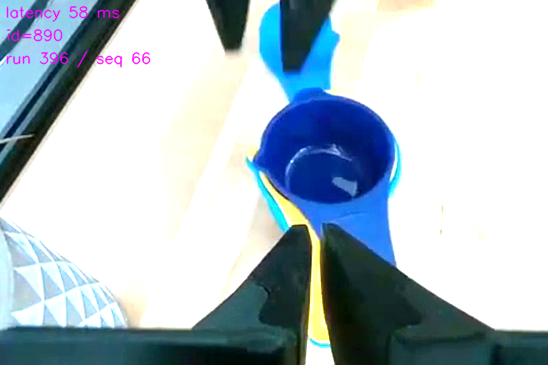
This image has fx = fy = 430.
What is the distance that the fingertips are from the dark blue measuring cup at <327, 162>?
17.5cm.

